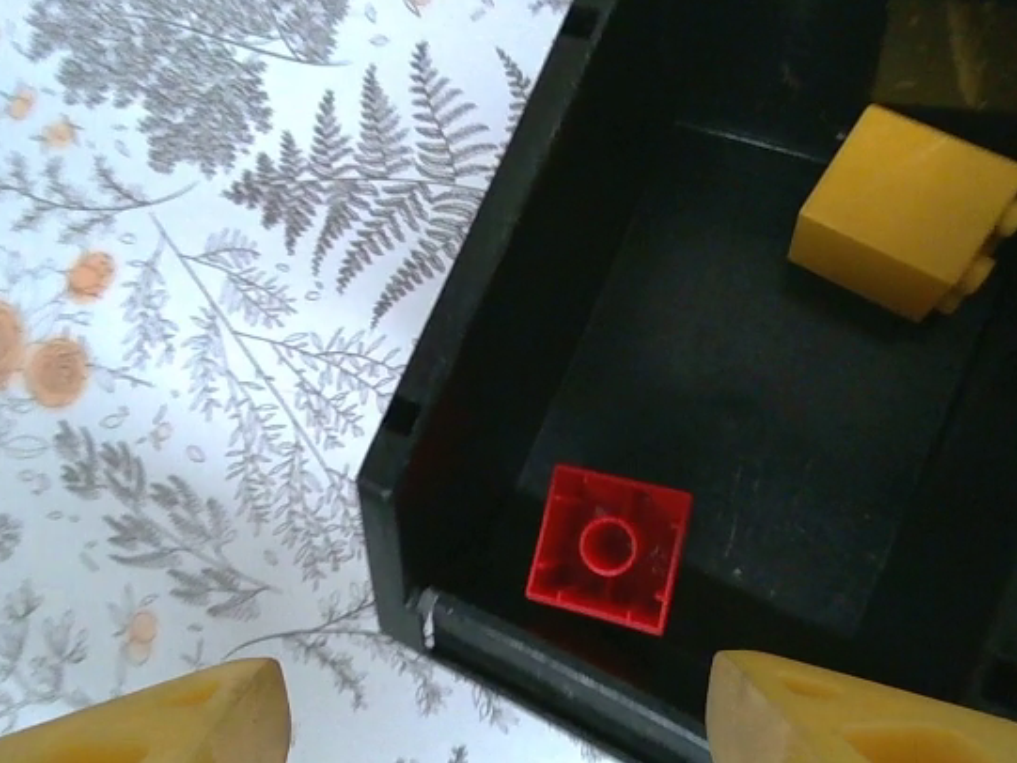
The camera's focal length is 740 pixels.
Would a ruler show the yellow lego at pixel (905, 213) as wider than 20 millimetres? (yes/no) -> yes
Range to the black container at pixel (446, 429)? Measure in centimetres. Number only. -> 15.7
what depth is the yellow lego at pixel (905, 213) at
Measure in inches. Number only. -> 6.6
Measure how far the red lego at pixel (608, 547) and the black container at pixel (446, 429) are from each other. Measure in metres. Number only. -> 0.048
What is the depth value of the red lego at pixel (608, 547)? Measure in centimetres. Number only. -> 17.2
